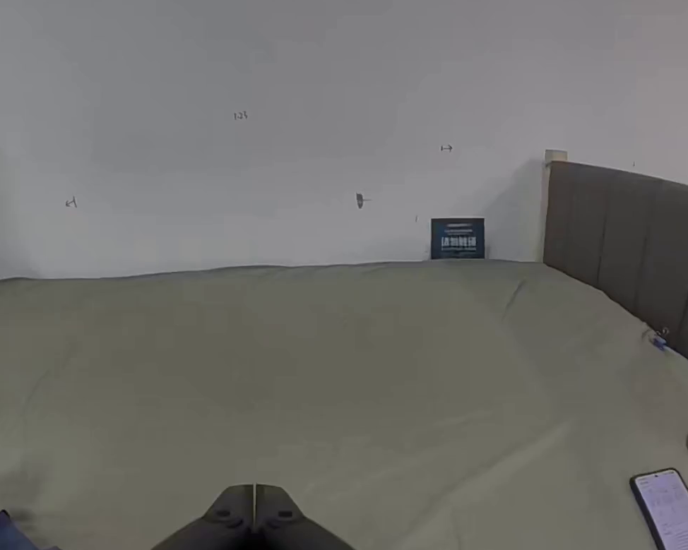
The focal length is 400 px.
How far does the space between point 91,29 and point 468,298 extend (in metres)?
1.37

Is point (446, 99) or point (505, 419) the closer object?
point (505, 419)

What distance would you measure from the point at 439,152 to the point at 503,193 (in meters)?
0.25

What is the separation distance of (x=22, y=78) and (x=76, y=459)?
1.37 metres

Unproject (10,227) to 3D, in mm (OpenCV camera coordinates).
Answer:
(-1241, -217, 1155)

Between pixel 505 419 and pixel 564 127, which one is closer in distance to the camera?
pixel 505 419

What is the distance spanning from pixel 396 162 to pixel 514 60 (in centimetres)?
51.7

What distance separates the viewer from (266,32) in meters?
1.04

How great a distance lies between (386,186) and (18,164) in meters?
1.29

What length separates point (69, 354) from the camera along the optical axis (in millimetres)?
639

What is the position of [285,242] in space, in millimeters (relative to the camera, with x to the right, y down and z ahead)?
(-178, -102, 1234)

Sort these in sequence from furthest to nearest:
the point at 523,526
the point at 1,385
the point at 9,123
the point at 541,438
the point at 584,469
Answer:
the point at 9,123
the point at 1,385
the point at 541,438
the point at 584,469
the point at 523,526

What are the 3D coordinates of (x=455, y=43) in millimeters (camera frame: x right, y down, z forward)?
(363, -691, 1075)

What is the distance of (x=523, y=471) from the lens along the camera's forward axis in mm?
399

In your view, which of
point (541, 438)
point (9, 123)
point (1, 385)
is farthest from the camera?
point (9, 123)

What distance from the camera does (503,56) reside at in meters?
1.09

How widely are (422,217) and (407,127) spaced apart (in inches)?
10.79

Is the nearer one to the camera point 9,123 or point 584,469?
point 584,469

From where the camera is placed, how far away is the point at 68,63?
1001 millimetres

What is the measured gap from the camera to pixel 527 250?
1273mm

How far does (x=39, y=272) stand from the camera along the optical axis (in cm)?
121.7

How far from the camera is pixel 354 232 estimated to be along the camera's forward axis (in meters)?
1.24

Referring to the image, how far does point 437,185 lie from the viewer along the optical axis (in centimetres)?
120.6
